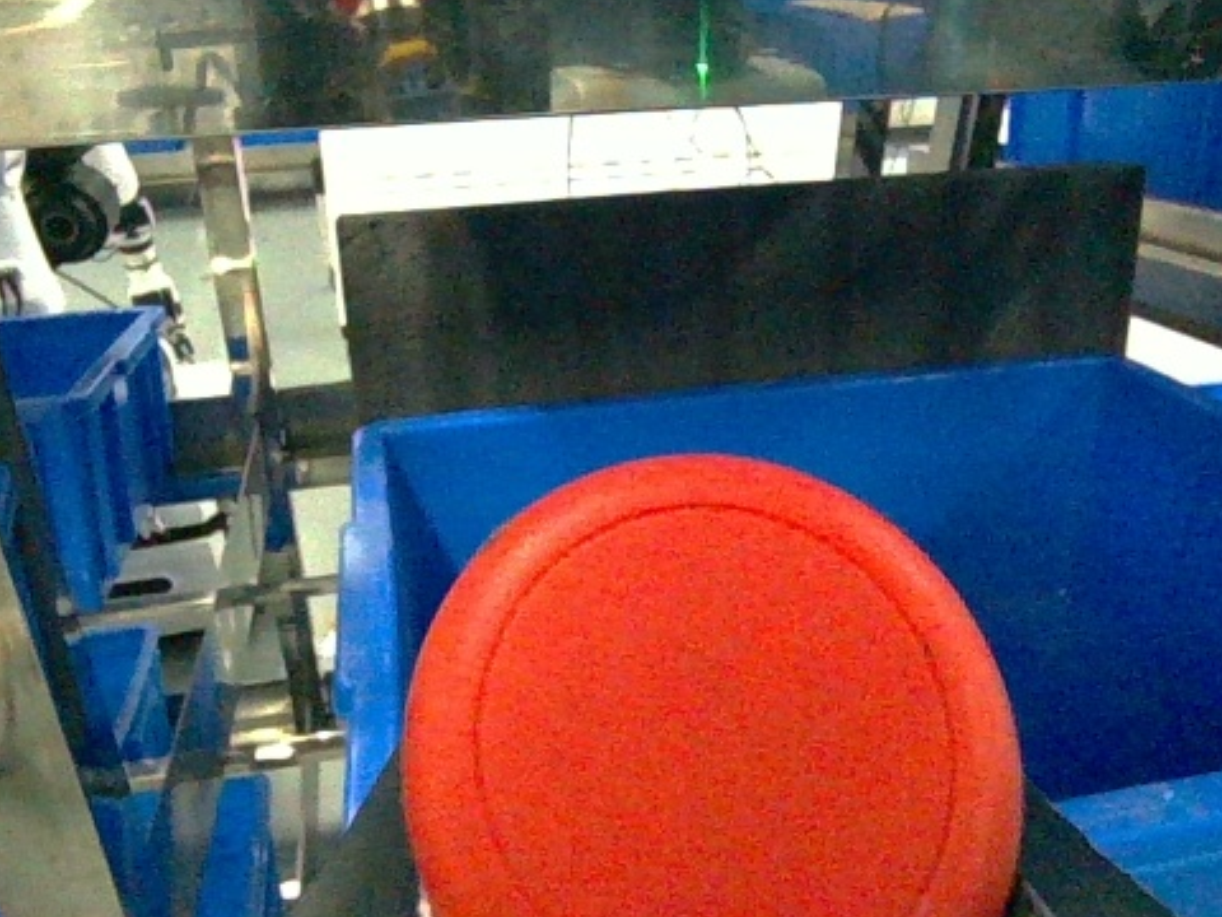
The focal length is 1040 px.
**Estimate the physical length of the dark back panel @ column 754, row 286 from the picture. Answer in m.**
My estimate is 0.468m.

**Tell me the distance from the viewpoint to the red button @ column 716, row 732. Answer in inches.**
Roughly 2.5in from the viewpoint.

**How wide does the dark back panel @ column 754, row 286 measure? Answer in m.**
Maybe 0.109m.

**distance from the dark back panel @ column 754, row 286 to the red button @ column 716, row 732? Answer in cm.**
I get 53.0cm.

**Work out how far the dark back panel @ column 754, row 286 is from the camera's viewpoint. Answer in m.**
0.579m.

